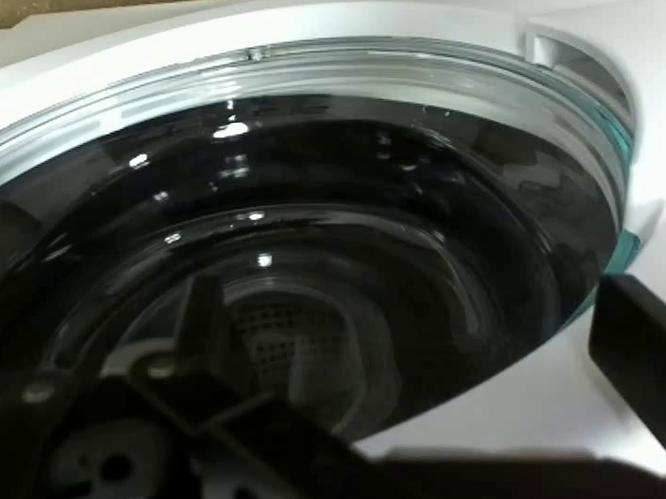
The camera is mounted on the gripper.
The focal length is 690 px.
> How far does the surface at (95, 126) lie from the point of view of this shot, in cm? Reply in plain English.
The range from the camera to the surface at (95, 126) is 45.0 centimetres.
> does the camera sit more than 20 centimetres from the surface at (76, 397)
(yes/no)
No
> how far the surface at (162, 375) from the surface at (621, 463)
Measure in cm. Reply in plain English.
In the real scene, the surface at (162, 375) and the surface at (621, 463) are separated by 7.0 centimetres, point to point.
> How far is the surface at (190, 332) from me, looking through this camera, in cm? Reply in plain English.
The surface at (190, 332) appears at a camera distance of 12.9 centimetres.
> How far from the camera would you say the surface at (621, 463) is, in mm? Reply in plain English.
The camera is separated from the surface at (621, 463) by 101 millimetres.
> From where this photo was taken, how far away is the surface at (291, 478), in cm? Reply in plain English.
The depth of the surface at (291, 478) is 8.5 centimetres.
